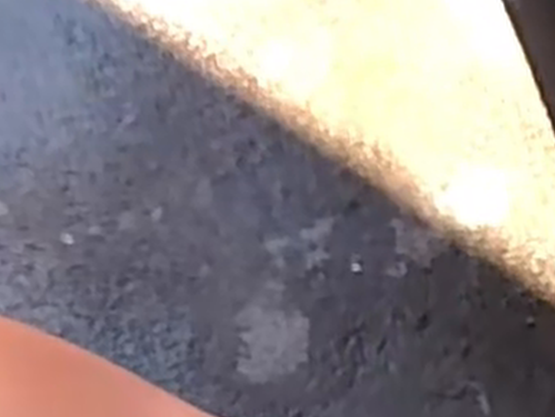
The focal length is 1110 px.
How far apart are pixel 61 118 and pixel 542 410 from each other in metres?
0.503

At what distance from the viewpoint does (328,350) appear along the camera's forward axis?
95.3 centimetres

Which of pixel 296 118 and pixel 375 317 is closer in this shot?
pixel 375 317

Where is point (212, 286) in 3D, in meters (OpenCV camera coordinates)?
(-0.057, 0.068, 0.962)

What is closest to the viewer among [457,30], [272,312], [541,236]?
[272,312]

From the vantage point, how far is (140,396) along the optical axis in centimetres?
40.8

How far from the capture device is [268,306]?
95.8 cm

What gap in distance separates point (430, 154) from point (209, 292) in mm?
272

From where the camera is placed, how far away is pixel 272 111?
1.085 metres

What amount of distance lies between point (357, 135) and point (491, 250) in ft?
0.544

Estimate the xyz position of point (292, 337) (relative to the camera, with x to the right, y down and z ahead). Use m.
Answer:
(0.013, 0.110, 0.949)

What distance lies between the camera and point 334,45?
1.136m

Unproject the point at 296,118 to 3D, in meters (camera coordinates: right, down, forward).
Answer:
(0.018, -0.087, 1.085)

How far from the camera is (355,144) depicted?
1.070 metres

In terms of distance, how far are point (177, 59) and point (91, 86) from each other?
0.090 metres

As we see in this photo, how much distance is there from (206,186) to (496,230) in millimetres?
271

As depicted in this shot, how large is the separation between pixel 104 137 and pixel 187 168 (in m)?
0.084

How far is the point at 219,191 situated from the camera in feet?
3.345

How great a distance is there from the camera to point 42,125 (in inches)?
40.44

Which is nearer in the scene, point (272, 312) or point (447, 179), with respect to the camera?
point (272, 312)

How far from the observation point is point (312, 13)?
1.150m

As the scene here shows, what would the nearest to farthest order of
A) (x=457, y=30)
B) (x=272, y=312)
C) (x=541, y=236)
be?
(x=272, y=312), (x=541, y=236), (x=457, y=30)
